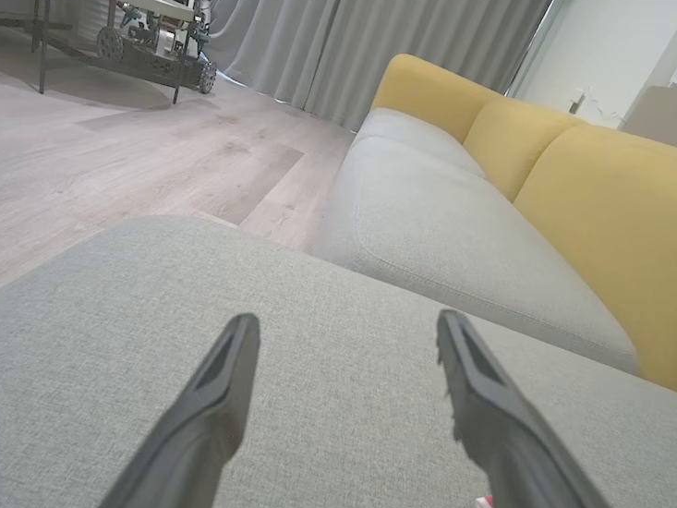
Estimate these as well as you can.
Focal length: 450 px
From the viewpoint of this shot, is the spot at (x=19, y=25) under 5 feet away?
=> No.
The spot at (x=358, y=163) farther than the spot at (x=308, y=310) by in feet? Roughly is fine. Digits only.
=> 3
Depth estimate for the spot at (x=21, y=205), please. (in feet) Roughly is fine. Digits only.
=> 4
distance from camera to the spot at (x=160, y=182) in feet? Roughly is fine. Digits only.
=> 5
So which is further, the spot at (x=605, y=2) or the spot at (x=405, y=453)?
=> spot at (x=605, y=2)
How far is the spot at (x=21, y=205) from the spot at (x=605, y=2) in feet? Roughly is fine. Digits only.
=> 9
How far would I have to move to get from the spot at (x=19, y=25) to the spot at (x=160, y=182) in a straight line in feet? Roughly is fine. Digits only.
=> 6
